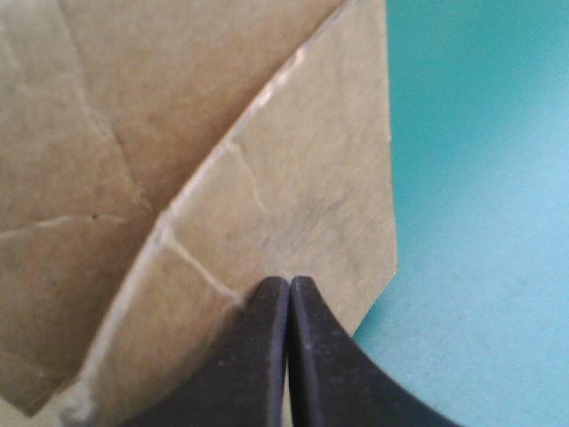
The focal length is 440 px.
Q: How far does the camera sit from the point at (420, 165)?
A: Estimated at 33.0 centimetres.
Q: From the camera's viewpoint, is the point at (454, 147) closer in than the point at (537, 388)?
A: no
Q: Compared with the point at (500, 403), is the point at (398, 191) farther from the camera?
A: yes
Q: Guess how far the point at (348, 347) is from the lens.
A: 8.4 centimetres from the camera.
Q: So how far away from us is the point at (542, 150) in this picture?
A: About 32.6 centimetres from the camera.
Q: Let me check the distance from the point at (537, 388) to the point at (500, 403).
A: That's roughly 2.2 centimetres.
